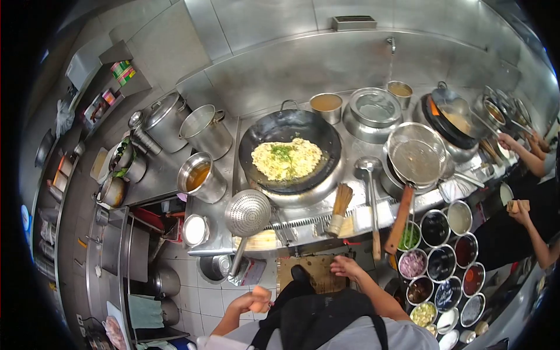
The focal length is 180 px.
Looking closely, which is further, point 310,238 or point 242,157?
point 242,157

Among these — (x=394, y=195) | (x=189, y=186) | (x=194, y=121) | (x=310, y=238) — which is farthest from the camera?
(x=194, y=121)

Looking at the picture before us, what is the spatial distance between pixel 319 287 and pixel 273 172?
1057mm

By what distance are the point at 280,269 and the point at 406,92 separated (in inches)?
65.01

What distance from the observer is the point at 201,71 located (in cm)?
84.5

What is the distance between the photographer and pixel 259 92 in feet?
3.64

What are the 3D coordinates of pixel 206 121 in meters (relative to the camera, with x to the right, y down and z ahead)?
(-0.557, -0.310, 0.984)

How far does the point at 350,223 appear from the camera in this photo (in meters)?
0.71

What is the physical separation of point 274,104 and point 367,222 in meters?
1.02

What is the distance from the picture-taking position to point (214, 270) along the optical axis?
1.06 metres

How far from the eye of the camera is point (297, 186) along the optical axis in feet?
2.50

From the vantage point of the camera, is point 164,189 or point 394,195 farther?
point 164,189

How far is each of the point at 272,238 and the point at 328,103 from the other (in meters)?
0.81

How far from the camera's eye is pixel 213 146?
1.00 meters

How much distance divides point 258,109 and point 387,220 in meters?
1.12

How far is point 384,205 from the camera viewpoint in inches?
25.94

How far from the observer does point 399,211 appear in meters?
0.52

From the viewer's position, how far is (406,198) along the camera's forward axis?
562mm

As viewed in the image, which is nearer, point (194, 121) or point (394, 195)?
point (394, 195)

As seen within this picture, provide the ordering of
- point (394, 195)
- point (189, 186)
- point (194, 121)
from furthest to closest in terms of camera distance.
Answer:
point (194, 121)
point (189, 186)
point (394, 195)

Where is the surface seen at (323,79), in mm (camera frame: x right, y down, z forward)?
(184, -638, 1113)

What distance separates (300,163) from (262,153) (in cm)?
19.7

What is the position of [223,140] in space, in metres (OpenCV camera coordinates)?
(-0.456, -0.199, 1.047)
